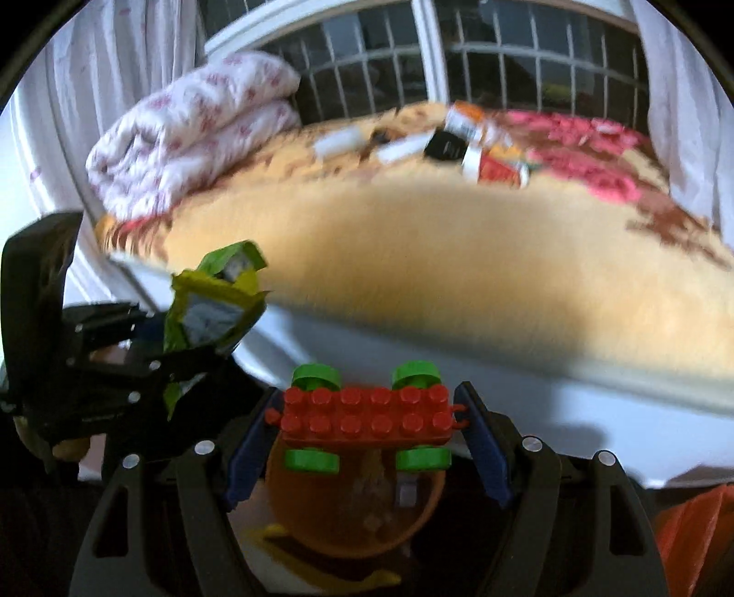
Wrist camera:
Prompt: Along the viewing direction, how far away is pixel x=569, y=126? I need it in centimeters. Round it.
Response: 43

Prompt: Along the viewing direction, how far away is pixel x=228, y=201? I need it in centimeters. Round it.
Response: 35

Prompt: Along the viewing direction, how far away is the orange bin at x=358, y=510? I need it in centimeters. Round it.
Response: 46

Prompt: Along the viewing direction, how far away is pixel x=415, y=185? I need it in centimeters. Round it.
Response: 28

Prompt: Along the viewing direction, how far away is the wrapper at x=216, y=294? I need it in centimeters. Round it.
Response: 13

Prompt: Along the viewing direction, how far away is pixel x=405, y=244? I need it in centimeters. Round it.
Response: 19

